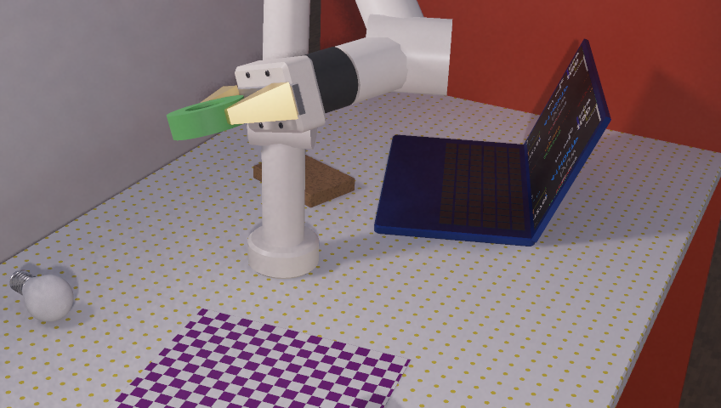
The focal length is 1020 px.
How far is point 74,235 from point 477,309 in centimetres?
51.8

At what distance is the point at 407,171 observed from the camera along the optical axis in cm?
146.7

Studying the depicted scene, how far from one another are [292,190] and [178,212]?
0.792 feet

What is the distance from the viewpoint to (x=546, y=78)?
1679 mm

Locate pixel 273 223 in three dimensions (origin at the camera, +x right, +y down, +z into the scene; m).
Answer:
(-0.103, 0.024, 1.199)

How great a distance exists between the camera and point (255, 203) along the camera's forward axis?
1386 millimetres

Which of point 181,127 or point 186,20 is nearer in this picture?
point 181,127

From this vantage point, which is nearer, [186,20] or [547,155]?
[547,155]

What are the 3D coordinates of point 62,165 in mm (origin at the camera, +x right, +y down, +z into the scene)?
(-413, -54, 1410)

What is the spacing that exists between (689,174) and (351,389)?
738 millimetres

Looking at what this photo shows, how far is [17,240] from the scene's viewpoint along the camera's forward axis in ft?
4.475

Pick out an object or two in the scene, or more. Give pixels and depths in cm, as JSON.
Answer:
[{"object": "bulb", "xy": [43, 295], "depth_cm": 108.7}]

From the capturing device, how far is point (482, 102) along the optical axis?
1750 mm

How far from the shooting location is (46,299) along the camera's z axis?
3.565 feet

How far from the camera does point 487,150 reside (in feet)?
5.056

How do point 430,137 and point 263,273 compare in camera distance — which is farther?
point 430,137

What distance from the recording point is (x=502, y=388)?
3.412ft

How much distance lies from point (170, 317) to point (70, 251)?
202mm
